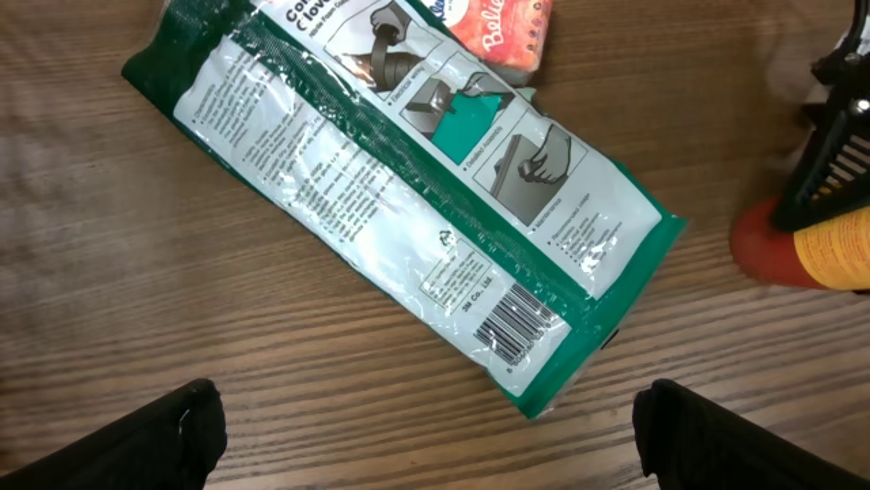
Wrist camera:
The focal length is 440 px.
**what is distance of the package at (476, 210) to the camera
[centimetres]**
22.2

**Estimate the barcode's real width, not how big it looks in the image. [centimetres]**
3.6

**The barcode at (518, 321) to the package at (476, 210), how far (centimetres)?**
6.3

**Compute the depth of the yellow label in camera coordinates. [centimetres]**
22.7

